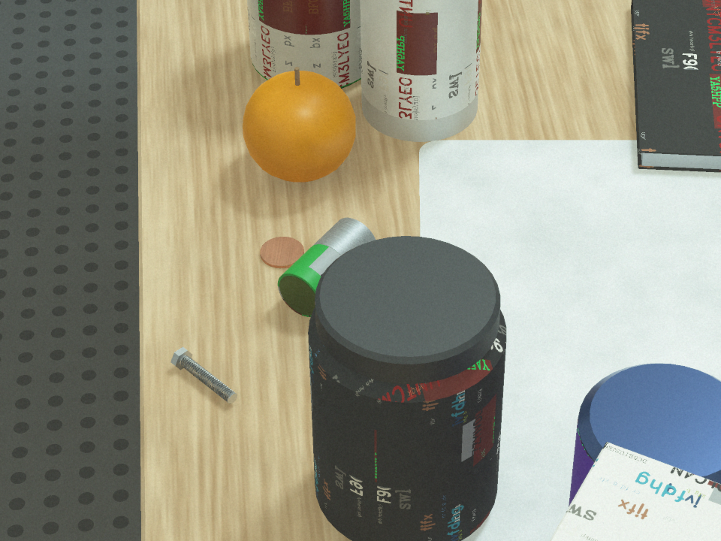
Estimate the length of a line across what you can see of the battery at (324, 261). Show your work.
Real size ≈ 5.5 cm
Edges: (288, 305), (358, 221)
Apparent size = √((358 - 288)² + (305 - 221)²) = 109 px
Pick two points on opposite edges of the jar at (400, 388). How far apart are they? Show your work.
Real size ≈ 7.8 cm
Edges: (310, 388), (503, 388)
Apparent size = 503 - 310 = 193 px
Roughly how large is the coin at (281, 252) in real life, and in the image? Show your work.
Real size ≈ 2.2 cm
Edges: (260, 252), (303, 252)
Apparent size = 303 - 260 = 43 px
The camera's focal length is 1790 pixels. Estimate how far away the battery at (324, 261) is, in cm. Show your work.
Depth = focal length · real size / apparent size = 1790 · 5.5 / 109 = 90.3 cm
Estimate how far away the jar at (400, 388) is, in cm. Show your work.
Depth = focal length · real size / apparent size = 1790 · 7.8 / 193 = 72.3 cm
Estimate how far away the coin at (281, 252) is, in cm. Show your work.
Depth = focal length · real size / apparent size = 1790 · 2.2 / 43 = 91.6 cm
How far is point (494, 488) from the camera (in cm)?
77.1
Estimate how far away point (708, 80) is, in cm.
99.4
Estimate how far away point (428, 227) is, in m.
0.92
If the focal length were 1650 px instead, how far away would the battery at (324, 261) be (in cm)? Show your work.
Depth = focal length · real size / apparent size = 1650 · 5.5 / 109 = 83.3 cm
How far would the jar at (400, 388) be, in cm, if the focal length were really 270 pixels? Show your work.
Depth = focal length · real size / apparent size = 270 · 7.8 / 193 = 10.9 cm
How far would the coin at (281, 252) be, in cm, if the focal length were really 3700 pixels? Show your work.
Depth = focal length · real size / apparent size = 3700 · 2.2 / 43 = 189.3 cm
